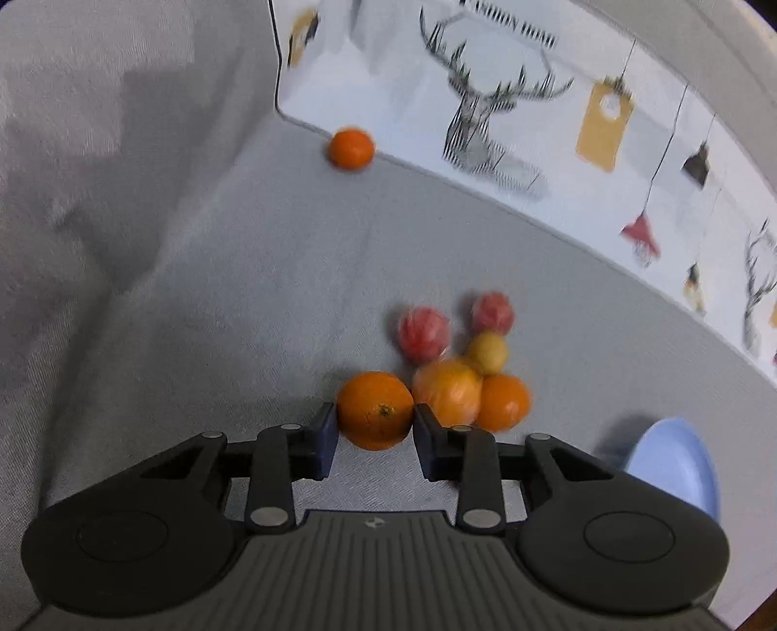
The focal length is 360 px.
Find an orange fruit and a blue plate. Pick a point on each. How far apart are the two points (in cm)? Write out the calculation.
Orange fruit: pixel (373, 404), depth ≈ 14.6 cm
Blue plate: pixel (670, 456), depth ≈ 23.3 cm
Difference across the image ≈ 28.3 cm
Depth difference = 23.3 - 14.6 = 8.7 cm
Total distance = √(difference across the image² + depth difference²) = √(28.3² + 8.7²) = 29.6 cm
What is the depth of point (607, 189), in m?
0.35
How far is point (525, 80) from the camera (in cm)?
31.4
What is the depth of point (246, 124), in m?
0.23
